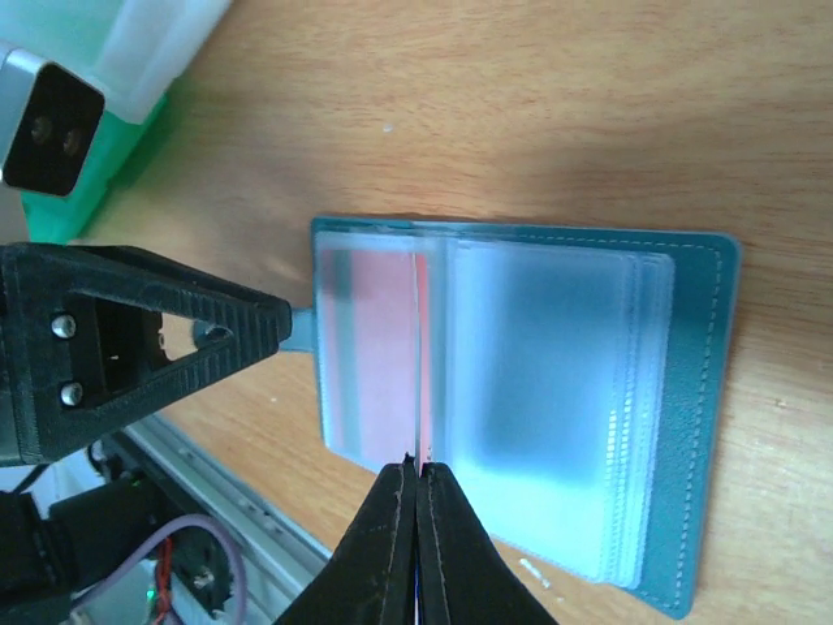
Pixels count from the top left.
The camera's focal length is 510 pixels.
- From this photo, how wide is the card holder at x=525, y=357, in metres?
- 0.10 metres
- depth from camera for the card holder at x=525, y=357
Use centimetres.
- 15 centimetres
